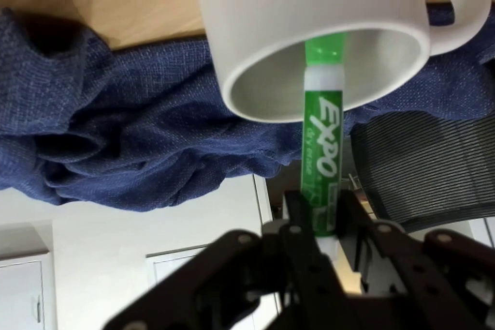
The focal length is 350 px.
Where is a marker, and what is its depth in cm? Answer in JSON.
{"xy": [323, 140], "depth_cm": 15.3}
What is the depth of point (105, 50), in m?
0.27
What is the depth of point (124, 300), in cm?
251.8
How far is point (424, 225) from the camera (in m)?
0.94
